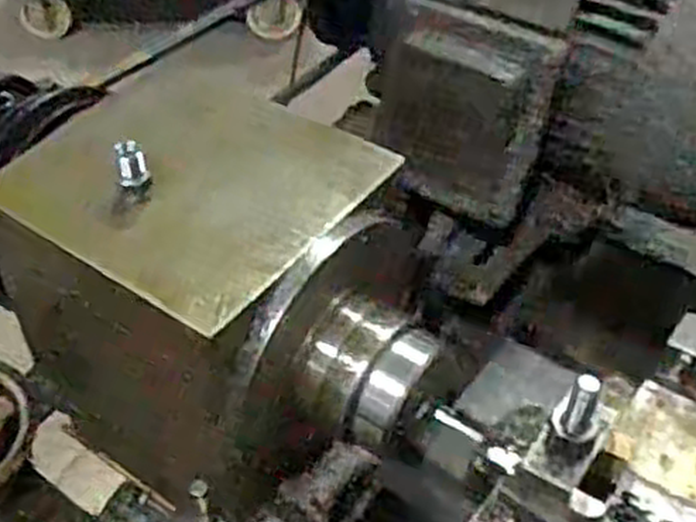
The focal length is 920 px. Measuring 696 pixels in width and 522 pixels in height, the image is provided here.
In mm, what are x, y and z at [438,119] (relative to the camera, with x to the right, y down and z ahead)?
(61, -100, 673)

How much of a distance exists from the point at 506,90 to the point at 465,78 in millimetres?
32

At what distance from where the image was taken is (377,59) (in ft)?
2.549

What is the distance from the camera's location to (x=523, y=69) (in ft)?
2.042

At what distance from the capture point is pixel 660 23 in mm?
655

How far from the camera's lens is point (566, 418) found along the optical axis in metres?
0.431

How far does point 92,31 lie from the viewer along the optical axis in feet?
8.413

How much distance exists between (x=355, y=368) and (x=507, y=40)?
0.937 feet

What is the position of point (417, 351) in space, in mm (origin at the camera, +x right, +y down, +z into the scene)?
(32, 45, 455)

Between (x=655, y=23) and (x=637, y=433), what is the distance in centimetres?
28.5

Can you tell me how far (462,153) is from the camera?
26.12 inches

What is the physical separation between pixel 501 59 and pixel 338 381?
278mm

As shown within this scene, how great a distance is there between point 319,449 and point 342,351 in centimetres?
14.3

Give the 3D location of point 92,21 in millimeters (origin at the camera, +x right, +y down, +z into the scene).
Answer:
(-725, -677, 2571)

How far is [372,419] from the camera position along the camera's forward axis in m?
0.448

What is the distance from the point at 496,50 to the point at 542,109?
5.0 cm

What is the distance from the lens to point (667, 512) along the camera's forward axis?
1.488 ft

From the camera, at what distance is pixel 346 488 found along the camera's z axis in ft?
1.867
